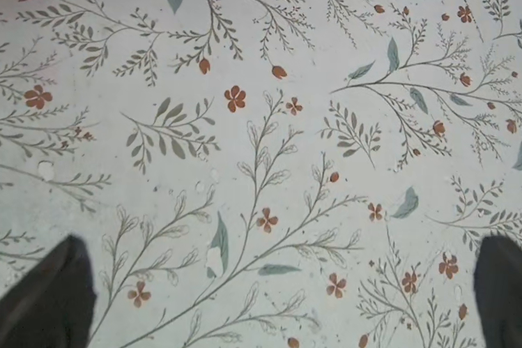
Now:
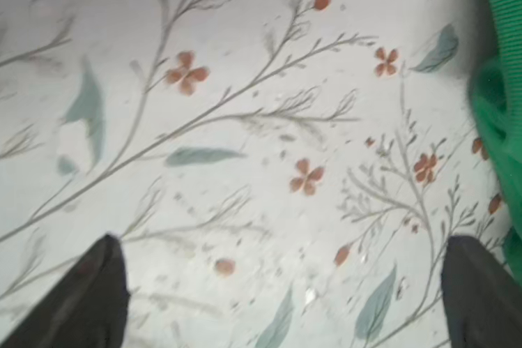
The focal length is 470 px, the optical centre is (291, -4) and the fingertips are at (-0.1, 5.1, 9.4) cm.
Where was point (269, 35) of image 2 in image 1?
[308, 197]
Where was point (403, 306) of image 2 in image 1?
out of view
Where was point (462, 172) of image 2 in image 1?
[435, 286]
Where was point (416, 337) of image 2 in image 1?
out of view
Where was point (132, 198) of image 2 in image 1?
[242, 294]
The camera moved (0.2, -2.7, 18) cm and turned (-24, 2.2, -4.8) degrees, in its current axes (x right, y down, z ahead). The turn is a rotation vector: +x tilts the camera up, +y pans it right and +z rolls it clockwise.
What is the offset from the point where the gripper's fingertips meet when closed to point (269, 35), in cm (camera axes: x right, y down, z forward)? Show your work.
Same point in image 1: (308, 197)
Lens distortion: small, but non-square pixels can throw off triangulation
Depth ≈ 17.6 cm
Right of the camera = (x - centre x) * depth / focal length = (269 - 291) * 17.6 / 470 = -0.8 cm
Down from the camera = (y - centre y) * depth / focal length = (35 - (-4)) * 17.6 / 470 = 1.5 cm
From the fingertips = (right, down, depth) - fingertips = (-0.8, 1.5, 17.6) - (-0.1, 5.1, 9.4) = (-0.7, -3.6, 8.2) cm
Between the fingers? no
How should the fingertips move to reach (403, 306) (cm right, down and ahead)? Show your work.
Same point in image 1: out of view, so can't triangulate
Depth ≈ 20.4 cm
Right of the camera ≈ 4.9 cm
Down from the camera ≈ 12.6 cm
From the fingertips = (right, down, depth) - fingertips = (4.9, 12.6, 20.4) - (-0.1, 5.1, 9.4) = (5.0, 7.5, 11.0) cm
Between the fingers? no
